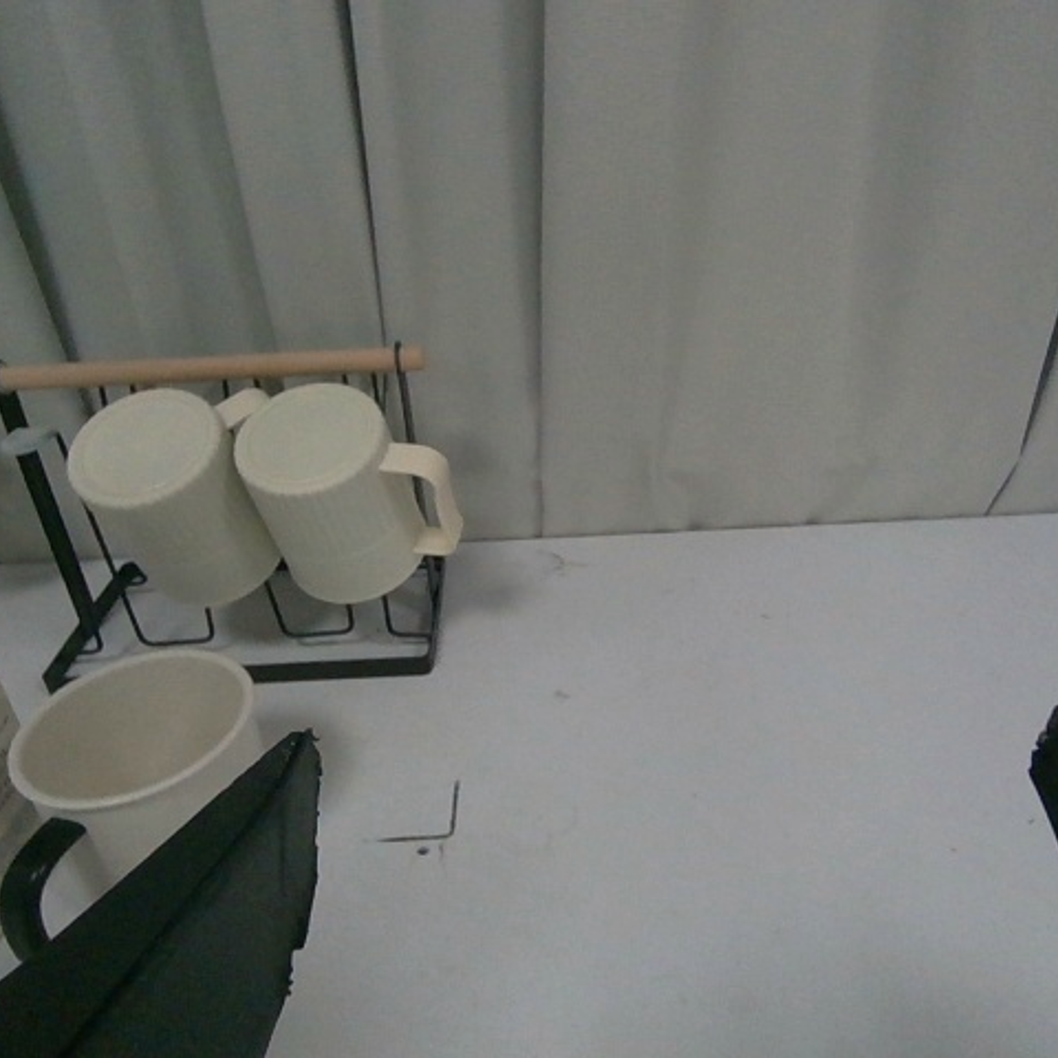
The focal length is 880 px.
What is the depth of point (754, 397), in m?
0.583
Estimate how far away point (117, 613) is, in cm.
56.4
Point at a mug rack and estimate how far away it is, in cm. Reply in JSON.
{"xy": [329, 651], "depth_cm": 53.6}
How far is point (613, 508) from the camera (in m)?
0.640
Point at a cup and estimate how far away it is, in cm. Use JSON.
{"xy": [153, 472], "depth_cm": 41.9}
